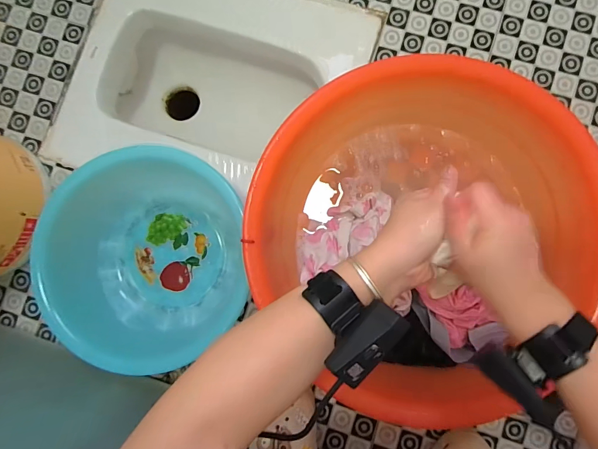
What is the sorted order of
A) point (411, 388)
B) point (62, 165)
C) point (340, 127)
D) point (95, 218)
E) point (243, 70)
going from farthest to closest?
1. point (243, 70)
2. point (62, 165)
3. point (95, 218)
4. point (340, 127)
5. point (411, 388)

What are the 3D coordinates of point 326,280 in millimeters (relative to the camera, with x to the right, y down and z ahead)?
(26, 49, 325)

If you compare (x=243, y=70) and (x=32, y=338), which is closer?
(x=32, y=338)

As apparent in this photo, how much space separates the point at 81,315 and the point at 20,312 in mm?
193

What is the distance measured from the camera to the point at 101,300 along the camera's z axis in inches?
25.15

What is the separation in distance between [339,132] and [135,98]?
1.596 feet

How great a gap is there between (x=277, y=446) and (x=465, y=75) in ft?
1.959

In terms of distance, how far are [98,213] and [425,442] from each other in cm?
65.1

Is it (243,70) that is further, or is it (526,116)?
(243,70)

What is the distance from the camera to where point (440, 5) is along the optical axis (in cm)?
62.6

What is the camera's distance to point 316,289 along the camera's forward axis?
32.4cm

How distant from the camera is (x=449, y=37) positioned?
619 millimetres

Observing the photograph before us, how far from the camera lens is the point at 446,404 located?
0.464 meters

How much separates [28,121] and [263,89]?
0.451 meters

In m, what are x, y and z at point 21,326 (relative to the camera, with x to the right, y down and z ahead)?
(-0.494, 0.183, 0.708)

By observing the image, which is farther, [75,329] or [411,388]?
[75,329]

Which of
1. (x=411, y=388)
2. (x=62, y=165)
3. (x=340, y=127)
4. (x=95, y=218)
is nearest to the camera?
(x=411, y=388)

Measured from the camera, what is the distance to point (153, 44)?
2.539ft

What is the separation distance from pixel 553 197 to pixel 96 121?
79.1 centimetres

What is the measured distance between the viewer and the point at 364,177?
605 millimetres

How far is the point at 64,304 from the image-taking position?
60.9 centimetres

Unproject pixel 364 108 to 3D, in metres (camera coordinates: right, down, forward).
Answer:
(0.105, -0.183, 0.572)

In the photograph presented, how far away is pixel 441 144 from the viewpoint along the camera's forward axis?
0.601 meters
